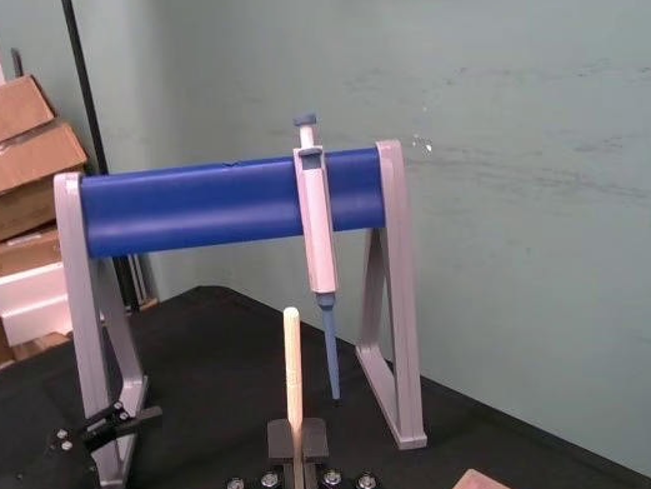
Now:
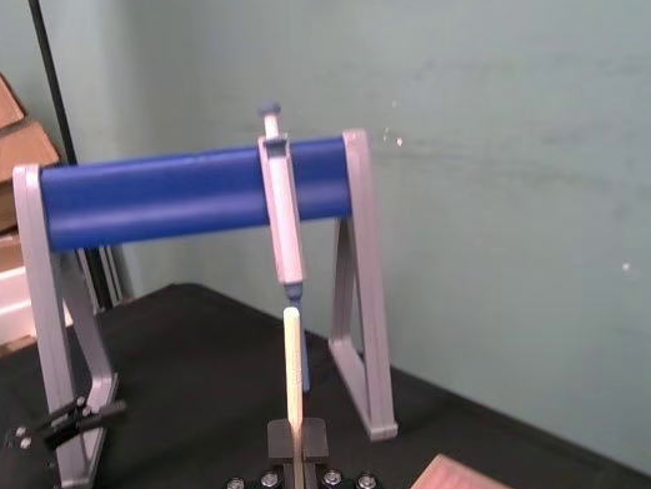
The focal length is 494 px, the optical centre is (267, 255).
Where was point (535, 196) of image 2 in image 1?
[569, 206]
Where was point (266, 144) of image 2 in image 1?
[302, 155]
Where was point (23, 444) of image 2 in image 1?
[64, 446]
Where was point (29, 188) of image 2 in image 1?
[69, 195]
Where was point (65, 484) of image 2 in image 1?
[102, 486]
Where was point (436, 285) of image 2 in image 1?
[464, 293]
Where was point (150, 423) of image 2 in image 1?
[180, 426]
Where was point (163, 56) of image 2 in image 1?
[191, 60]
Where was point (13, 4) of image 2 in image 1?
[45, 7]
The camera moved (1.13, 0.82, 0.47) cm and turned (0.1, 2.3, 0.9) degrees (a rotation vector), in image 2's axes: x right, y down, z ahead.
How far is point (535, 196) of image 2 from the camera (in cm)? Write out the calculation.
Match in image 1: (569, 206)
Lens distortion: small
With the camera's turn undone = (569, 206) rotated by (-0.1, -2.3, -0.9) degrees = (542, 204)
Disparity in y = 204 − 196 = 8 px, too small to triangulate
Depth by eye ≈ 65.2 cm
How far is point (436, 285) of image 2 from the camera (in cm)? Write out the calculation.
Match in image 1: (464, 293)
Lens distortion: small
With the camera's turn undone = (464, 293) rotated by (-0.1, -2.3, -0.9) degrees = (442, 290)
Disparity in x = 442 − 436 = 6 px, too small to triangulate
Depth by eye ≈ 81.0 cm
